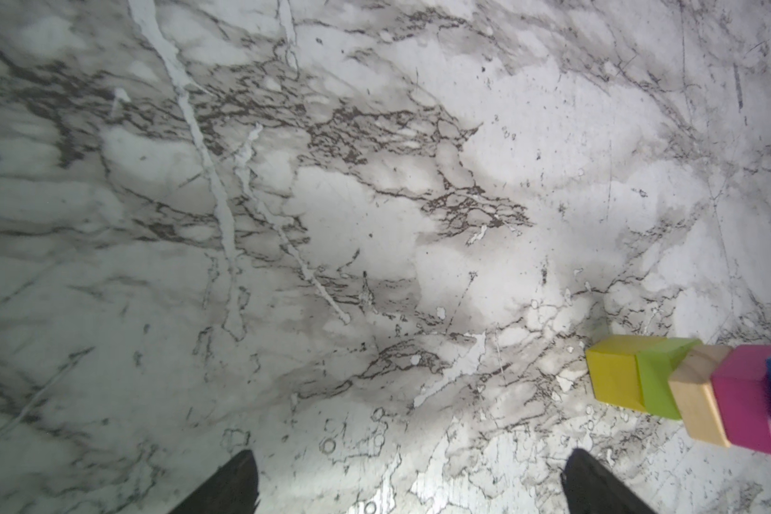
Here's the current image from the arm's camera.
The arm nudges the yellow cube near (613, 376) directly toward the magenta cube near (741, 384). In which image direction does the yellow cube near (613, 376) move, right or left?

Right.

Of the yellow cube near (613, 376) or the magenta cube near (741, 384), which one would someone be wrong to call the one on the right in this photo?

The yellow cube.

